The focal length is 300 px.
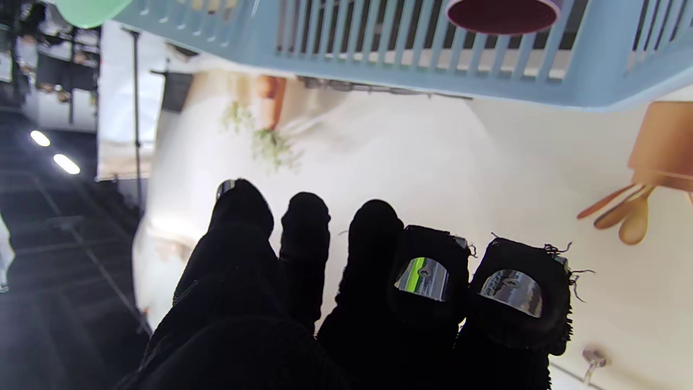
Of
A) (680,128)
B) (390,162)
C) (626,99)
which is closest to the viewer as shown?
(626,99)

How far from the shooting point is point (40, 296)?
279.1 centimetres

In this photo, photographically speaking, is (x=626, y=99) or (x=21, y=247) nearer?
(x=626, y=99)

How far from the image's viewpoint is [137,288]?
1267 millimetres

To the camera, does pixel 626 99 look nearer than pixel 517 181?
Yes

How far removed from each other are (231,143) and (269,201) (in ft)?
0.736

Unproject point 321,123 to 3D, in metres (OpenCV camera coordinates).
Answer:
(-0.035, -0.173, 0.666)

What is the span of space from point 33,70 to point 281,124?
11.351 feet

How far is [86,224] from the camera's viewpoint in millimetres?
3877

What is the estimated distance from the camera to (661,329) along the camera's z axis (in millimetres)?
315

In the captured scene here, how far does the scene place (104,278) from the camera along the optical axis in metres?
3.278

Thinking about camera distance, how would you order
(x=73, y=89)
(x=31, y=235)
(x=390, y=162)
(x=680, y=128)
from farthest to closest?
(x=31, y=235) > (x=73, y=89) > (x=390, y=162) > (x=680, y=128)

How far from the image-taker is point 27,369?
7.184 ft

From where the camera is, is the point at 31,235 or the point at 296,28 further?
the point at 31,235

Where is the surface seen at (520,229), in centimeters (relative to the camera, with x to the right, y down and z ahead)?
(25.3, 4.0, 40.7)

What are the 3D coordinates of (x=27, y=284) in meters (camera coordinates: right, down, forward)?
(-3.027, 0.820, 2.839)

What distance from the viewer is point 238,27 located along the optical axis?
0.401 meters

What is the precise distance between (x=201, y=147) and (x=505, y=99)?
0.866 metres

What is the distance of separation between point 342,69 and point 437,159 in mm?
222

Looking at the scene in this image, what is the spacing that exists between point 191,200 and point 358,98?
66.8 centimetres

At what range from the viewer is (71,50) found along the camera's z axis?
2.689 meters

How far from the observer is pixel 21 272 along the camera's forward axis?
2920 mm

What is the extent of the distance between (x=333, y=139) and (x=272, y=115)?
0.763ft
